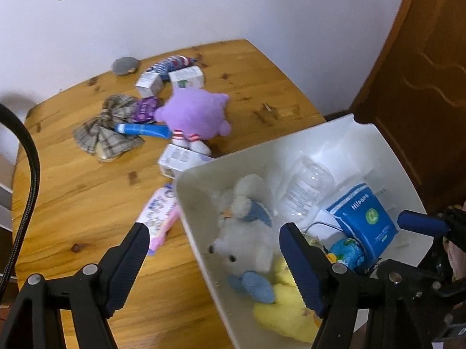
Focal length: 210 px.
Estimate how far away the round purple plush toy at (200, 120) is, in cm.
33.3
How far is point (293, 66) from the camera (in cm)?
72.8
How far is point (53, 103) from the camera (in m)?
0.43
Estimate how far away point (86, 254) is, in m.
0.26
